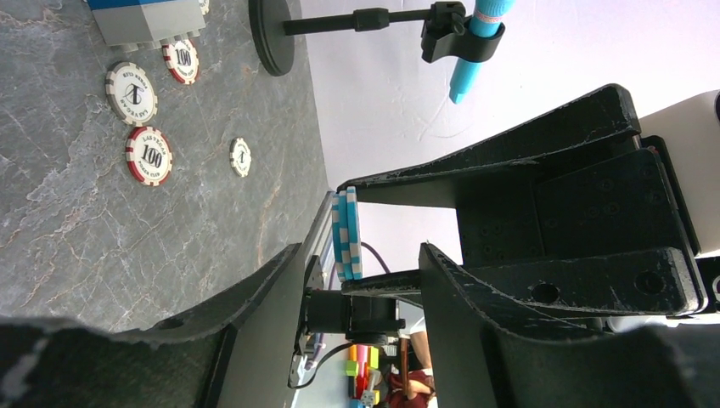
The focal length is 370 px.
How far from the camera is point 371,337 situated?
48.5 cm

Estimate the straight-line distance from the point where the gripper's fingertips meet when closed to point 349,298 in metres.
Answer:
0.396

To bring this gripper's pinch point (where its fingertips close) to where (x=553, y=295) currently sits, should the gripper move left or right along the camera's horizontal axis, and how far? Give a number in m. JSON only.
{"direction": "right", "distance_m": 0.075}

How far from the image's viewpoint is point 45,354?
1.26 inches

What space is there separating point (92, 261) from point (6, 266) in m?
0.042

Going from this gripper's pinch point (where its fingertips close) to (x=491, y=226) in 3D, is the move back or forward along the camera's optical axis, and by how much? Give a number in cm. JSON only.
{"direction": "forward", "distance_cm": 4.4}

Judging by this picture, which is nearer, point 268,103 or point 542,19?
point 268,103

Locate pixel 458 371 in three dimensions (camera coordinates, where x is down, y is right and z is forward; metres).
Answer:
(0.038, 0.021, 0.085)

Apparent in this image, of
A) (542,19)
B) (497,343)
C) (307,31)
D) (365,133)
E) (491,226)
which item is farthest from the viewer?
(365,133)

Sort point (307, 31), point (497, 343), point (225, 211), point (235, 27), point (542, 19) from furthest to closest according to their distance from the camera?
point (542, 19) > point (307, 31) > point (235, 27) > point (225, 211) > point (497, 343)

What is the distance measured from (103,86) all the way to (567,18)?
0.648 meters

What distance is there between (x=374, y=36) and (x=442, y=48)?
217mm

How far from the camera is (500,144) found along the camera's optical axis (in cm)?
16.1

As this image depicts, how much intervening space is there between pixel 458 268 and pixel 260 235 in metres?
0.342

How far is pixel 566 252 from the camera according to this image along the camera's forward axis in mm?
160

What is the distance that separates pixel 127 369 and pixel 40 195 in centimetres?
18.8

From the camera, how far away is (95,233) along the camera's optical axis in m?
0.206

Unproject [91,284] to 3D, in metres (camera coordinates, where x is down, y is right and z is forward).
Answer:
(0.044, -0.153, 0.203)

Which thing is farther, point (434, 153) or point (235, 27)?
point (434, 153)

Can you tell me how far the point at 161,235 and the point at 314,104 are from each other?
1.466ft

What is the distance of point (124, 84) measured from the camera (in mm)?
225

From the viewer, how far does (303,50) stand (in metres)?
0.602

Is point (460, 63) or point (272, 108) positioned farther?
point (460, 63)

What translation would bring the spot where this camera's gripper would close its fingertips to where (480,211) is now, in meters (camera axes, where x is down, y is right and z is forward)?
(-0.015, 0.064, 0.050)

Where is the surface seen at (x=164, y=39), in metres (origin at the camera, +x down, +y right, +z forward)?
(-0.105, -0.128, 0.230)

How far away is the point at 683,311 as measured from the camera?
0.119 meters

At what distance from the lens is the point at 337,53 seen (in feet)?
2.121
